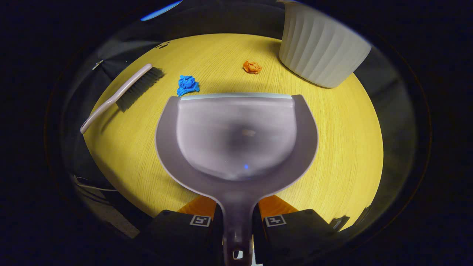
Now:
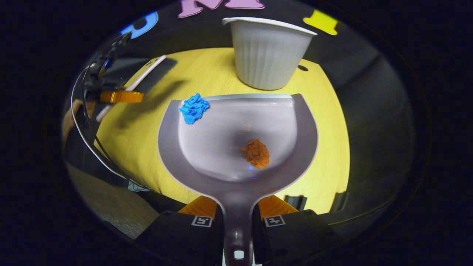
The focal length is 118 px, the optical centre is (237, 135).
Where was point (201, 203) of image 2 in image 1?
on the gripper
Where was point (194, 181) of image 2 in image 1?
moved
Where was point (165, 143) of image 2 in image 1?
moved
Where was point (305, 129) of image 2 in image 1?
moved
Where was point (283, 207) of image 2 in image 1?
on the gripper
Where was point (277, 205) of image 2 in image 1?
on the gripper
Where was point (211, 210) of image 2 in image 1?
on the gripper
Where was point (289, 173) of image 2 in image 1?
on the gripper
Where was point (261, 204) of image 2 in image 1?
on the gripper
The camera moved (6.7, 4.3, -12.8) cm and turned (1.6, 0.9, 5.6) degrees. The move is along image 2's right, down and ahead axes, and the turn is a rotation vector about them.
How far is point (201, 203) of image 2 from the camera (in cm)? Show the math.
In image 1: it moves with the camera, so can't triangulate
Estimated depth ≈ 9.3 cm
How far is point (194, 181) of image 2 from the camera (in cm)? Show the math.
In image 1: it moved, so can't triangulate
Estimated depth ≈ 12.2 cm
